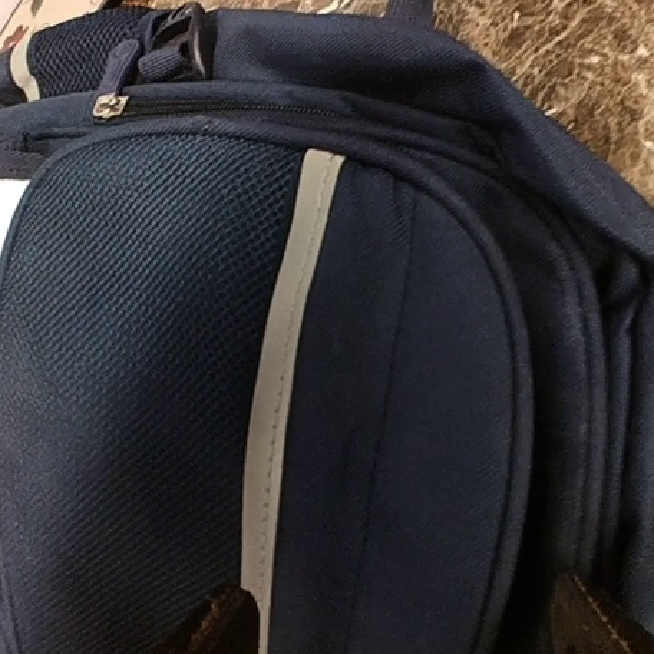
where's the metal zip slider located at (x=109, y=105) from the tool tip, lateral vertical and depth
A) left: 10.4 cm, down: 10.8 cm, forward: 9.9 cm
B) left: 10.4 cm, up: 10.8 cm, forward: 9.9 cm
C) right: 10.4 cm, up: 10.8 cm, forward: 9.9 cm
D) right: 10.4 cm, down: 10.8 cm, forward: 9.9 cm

B

